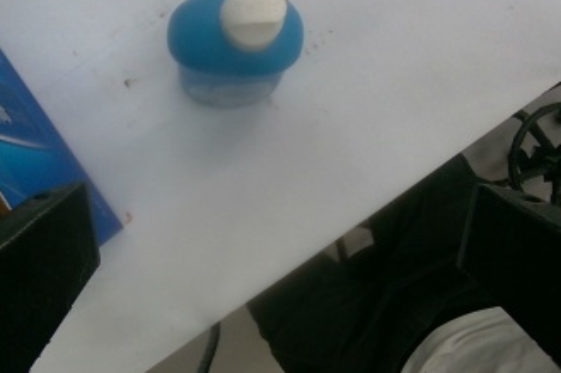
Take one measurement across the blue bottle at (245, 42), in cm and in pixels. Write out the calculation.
Real size ≈ 7.7 cm
Edges: (177, 60), (301, 29)
Size in pixels = √((301 - 177)² + (60 - 29)²) = 128 px
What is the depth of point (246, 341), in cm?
105.2
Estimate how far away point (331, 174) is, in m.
0.396
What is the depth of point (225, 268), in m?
0.392
